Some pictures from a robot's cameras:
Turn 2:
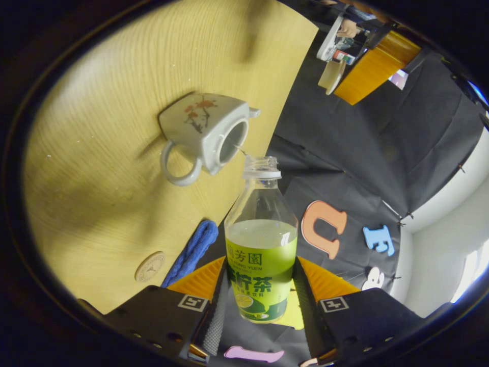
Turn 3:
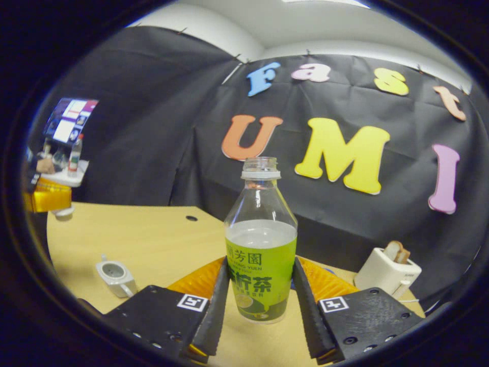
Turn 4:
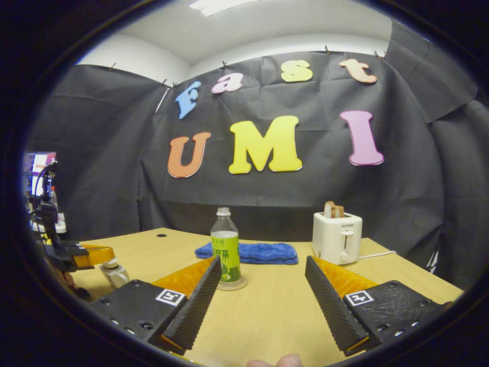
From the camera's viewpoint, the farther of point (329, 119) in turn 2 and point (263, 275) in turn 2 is point (329, 119) in turn 2.
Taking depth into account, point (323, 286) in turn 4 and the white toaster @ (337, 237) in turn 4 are 362 mm apart.
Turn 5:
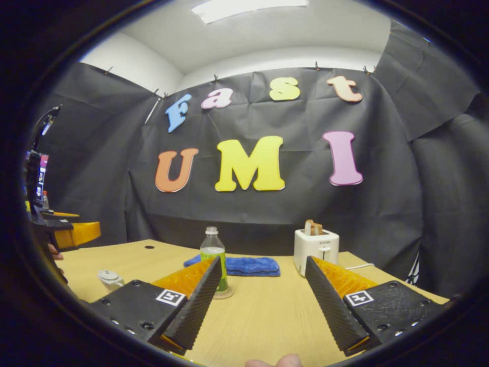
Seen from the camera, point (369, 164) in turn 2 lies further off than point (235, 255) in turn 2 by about 782 mm.
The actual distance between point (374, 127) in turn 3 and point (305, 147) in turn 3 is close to 341 mm.
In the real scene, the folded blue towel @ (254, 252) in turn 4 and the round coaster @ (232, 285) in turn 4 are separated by 192 mm, point to point.
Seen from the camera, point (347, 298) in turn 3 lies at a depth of 52 mm.
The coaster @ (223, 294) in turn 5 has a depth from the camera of 336 mm.
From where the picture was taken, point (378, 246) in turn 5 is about 507 mm away.
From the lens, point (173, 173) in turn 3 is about 1128 mm away.
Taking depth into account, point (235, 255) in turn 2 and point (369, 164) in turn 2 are 1185 mm apart.
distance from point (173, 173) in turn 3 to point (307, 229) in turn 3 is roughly 988 mm
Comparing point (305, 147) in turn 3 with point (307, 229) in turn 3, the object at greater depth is point (305, 147) in turn 3.
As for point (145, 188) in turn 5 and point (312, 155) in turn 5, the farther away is point (145, 188) in turn 5.
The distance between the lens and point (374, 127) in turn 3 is 499 mm.
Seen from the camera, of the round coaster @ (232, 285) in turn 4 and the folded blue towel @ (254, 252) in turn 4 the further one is the folded blue towel.
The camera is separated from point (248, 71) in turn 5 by 1142 mm.
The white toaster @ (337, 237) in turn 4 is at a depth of 372 mm.
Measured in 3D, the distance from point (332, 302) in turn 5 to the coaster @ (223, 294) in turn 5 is 387 mm.
